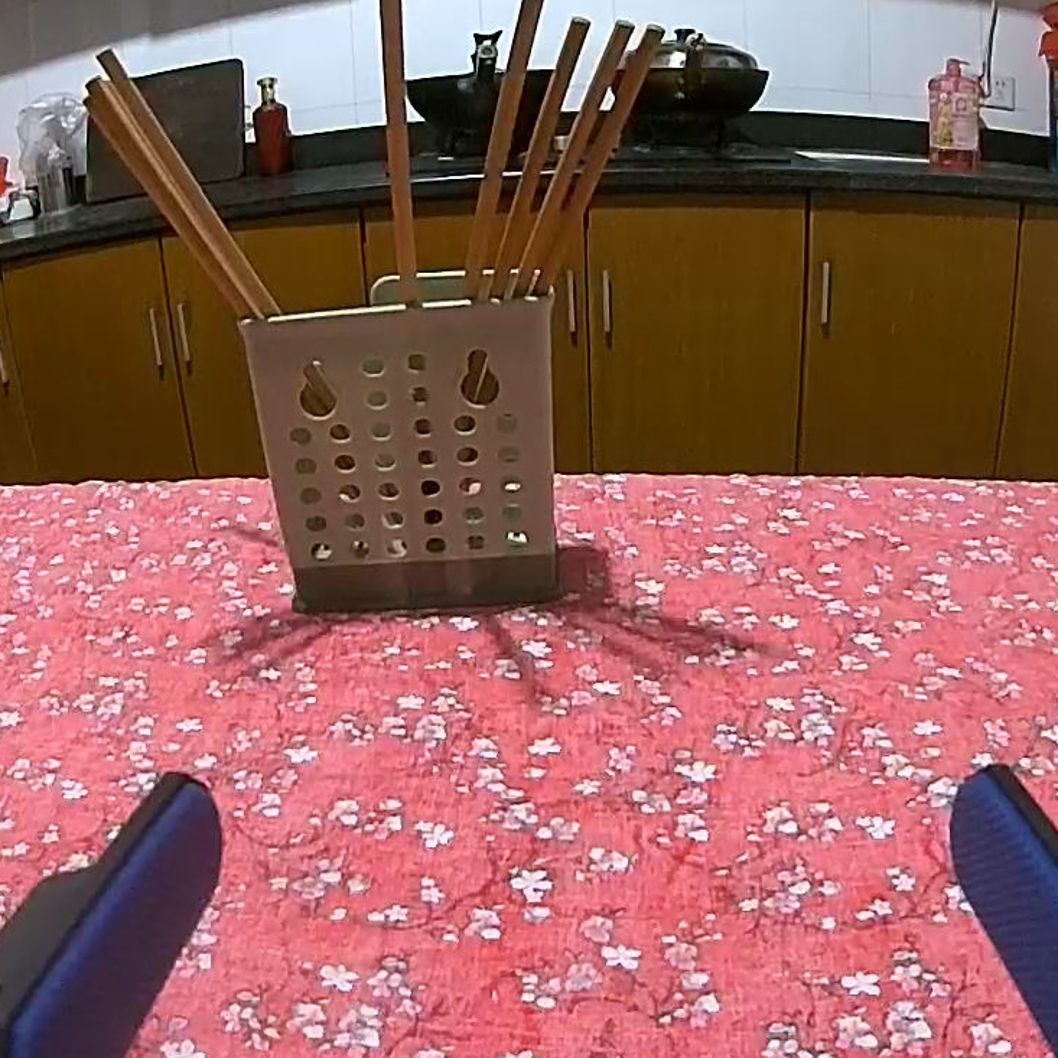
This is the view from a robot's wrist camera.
What depth does the camera see the red floral cloth at? Roughly is fine. -> 23 centimetres.
What's the utensil holder's width? Roughly is fine. -> 13 centimetres.
